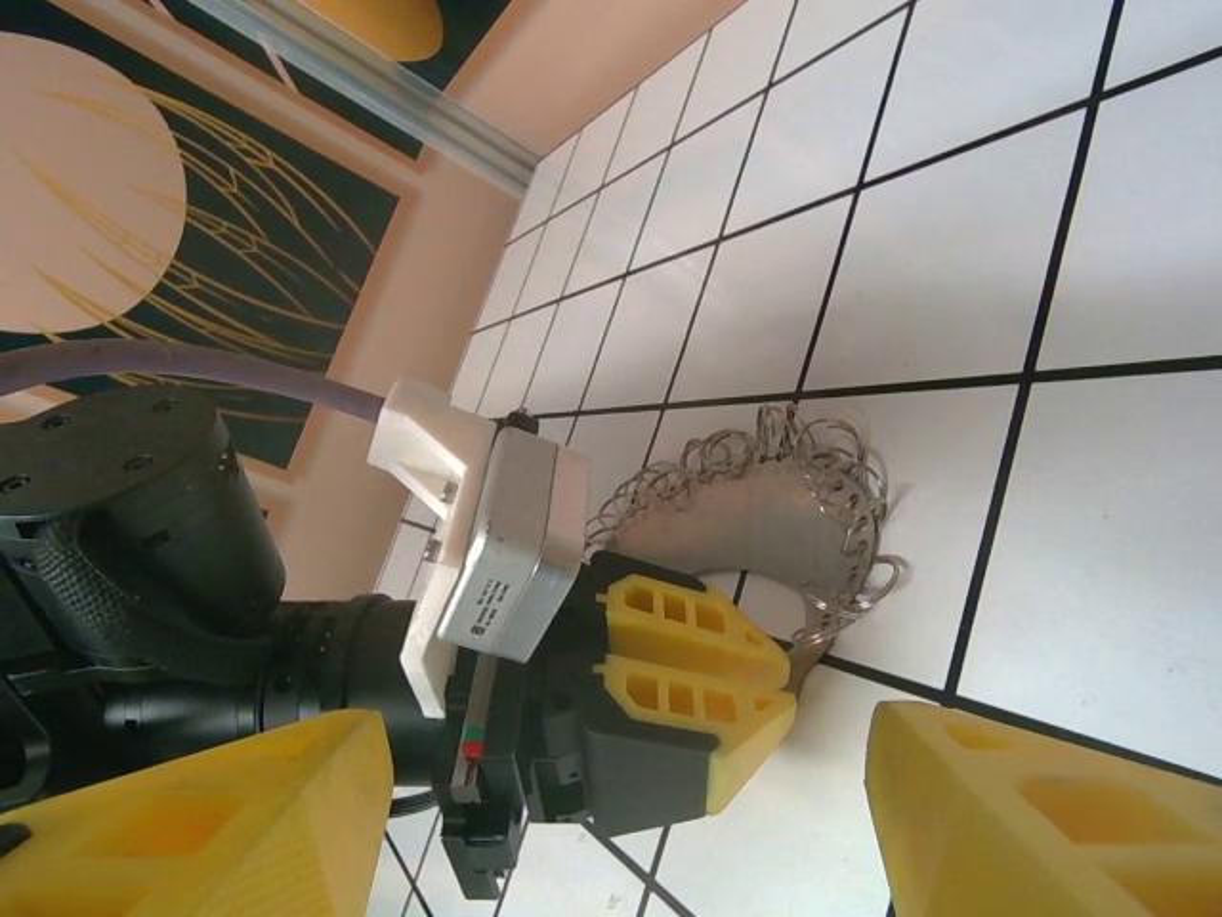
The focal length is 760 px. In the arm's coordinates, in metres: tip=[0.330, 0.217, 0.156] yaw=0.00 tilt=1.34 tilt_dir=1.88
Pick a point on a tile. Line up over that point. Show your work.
Tile: at (1096, 635)
Going straight down, the gripper lands at: (1174, 899)
Error right in the image ≈ 0.010 m (as if seen from straight overhead; perspective puts the point's pixel left of the landing spot)
Error up in the image ≈ 0.057 m
Image right, in the arm's axes = (cos(yaw), sin(yaw)) = (cos(0.00), sin(0.00)) = (1.000, 0.000)
Image up, in the arm's axes = (-sin(yaw), cos(yaw)) = (0.000, 1.000)
Move = error right · image right + error up · image up = 0.010 · (1.000, 0.000) + 0.057 · (0.000, 1.000) = (0.010, 0.057) m
Goal = tip + move = (0.330, 0.217) + (0.010, 0.057) = (0.340, 0.274) m
Distance to move = √(0.010² + 0.057²) = 0.058 m
Lined up before moving (within 0.02 m)? 0.058 ≥ 0.02, so no
